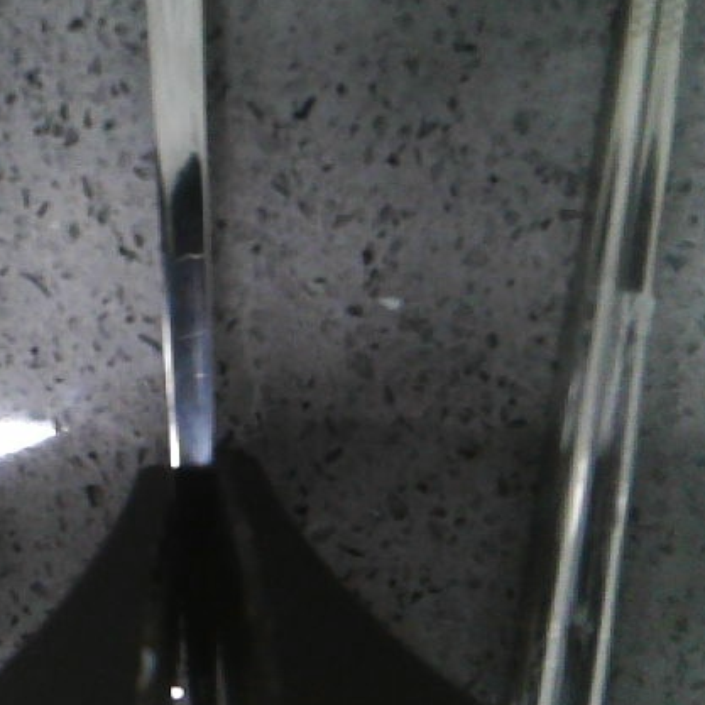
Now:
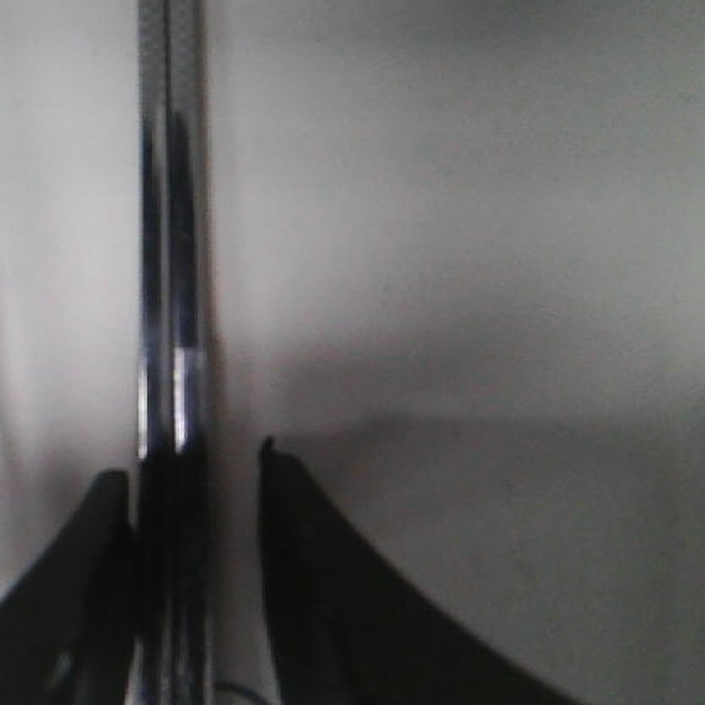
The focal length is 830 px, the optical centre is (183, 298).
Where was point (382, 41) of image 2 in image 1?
out of view
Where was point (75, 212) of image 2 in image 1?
out of view
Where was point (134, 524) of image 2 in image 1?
on the gripper
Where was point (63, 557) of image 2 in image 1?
on the gripper
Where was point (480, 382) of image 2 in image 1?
out of view
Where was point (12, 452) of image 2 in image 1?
out of view
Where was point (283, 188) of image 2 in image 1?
out of view
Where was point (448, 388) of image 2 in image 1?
out of view
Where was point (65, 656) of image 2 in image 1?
on the gripper
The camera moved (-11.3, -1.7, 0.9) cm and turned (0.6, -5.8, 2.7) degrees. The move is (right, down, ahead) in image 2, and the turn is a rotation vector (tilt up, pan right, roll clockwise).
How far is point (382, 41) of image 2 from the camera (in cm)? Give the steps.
Same point in image 1: out of view, so can't triangulate
Depth ~ 12.2 cm
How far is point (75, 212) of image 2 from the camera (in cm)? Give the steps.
Same point in image 1: out of view, so can't triangulate
Depth ~ 12.8 cm
